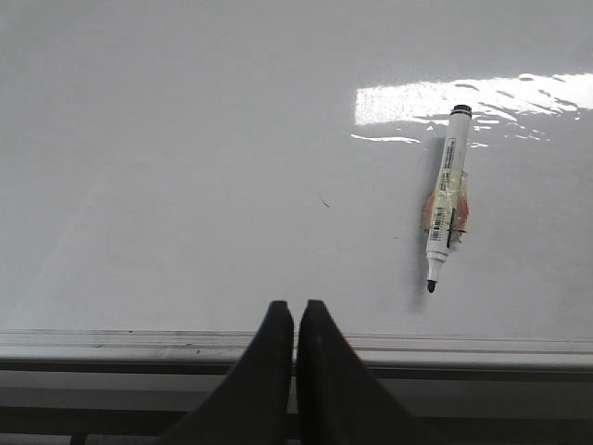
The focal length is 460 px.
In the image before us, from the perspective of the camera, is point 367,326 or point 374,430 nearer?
point 374,430

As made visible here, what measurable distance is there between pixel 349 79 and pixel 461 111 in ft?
0.305

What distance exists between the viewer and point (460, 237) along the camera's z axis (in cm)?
32.7

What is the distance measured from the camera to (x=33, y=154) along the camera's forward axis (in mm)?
357

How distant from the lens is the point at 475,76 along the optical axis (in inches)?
14.83

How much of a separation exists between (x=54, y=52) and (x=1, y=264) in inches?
7.26

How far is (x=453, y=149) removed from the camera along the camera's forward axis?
1.075 ft

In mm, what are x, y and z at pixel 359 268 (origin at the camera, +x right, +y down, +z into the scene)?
(44, 45, 322)

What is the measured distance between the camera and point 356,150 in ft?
1.160

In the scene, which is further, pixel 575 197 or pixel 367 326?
pixel 575 197

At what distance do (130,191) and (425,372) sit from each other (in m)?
0.245

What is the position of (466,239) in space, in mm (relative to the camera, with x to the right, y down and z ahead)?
(121, 25, 329)

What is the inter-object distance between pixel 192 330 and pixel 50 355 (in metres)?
0.093

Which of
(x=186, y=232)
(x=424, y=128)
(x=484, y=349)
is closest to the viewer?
(x=484, y=349)

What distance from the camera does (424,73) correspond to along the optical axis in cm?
37.8

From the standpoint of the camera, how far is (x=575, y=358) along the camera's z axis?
0.299 metres

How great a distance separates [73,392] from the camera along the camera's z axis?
12.29 inches

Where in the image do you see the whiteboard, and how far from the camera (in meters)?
[185,140], 0.360 meters
